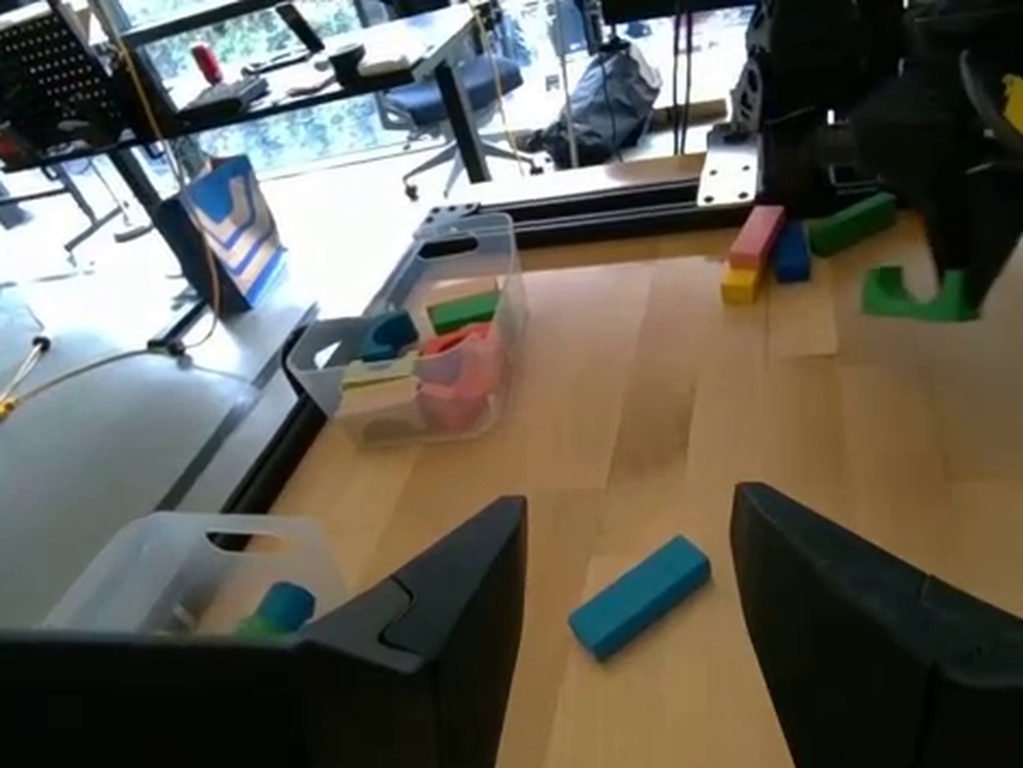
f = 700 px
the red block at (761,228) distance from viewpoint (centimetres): 56
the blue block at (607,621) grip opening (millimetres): 26
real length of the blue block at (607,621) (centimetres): 8
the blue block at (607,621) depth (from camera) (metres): 0.35
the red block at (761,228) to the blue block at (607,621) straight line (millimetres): 357
